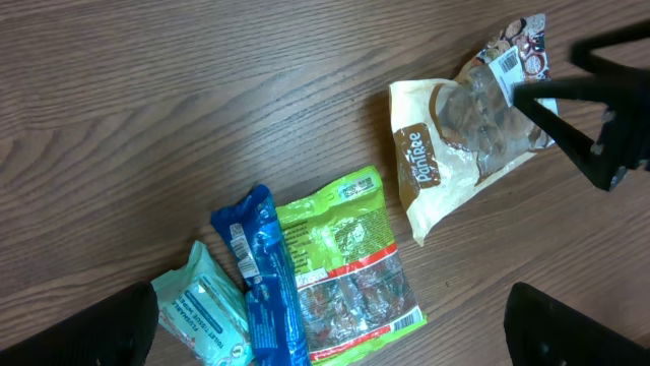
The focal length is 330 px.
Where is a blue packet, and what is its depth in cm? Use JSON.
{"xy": [245, 223], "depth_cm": 28.2}
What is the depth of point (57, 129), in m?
0.274
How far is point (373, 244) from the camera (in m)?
0.326
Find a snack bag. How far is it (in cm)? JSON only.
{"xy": [201, 315], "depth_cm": 28.1}
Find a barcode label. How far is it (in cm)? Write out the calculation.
Pixel: (358, 187)
Edges: (339, 195), (371, 180)
Span in pixels = √((371 − 339)² + (195 − 180)²) = 35 px
Actual span ≈ 3.6 cm
Distance from the camera = focal length × actual span ÷ span in pixels = 330 × 3.6 ÷ 35 = 33.9 cm
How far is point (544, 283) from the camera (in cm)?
41.2
